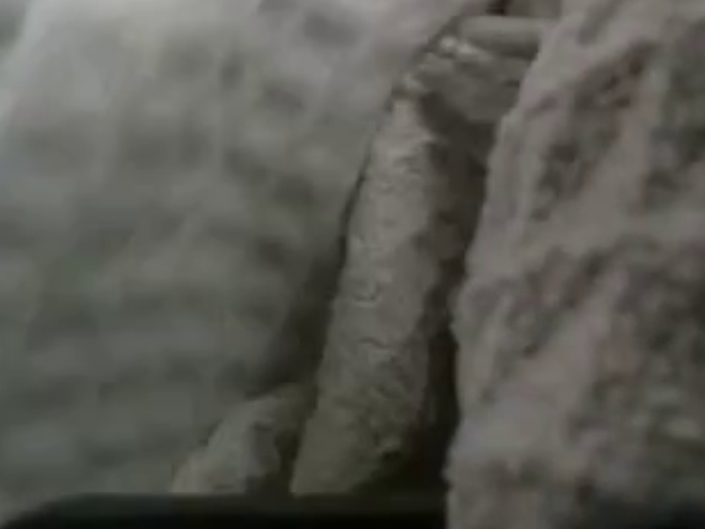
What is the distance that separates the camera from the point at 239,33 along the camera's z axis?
148mm

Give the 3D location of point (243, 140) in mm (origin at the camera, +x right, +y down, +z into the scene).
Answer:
(-20, -24, 147)

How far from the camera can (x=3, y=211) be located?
160 mm

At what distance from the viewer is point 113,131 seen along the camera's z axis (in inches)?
6.07

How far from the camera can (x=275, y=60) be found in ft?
0.48

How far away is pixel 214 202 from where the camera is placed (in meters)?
0.15

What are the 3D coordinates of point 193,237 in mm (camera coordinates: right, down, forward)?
(-29, -6, 149)

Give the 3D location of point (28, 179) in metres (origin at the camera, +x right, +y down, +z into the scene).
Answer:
(-0.061, -0.017, 0.158)

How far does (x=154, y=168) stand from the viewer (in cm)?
15.2

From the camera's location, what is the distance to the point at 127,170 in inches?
6.04

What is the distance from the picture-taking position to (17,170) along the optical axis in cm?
16.0

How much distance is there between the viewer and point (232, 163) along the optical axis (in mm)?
148
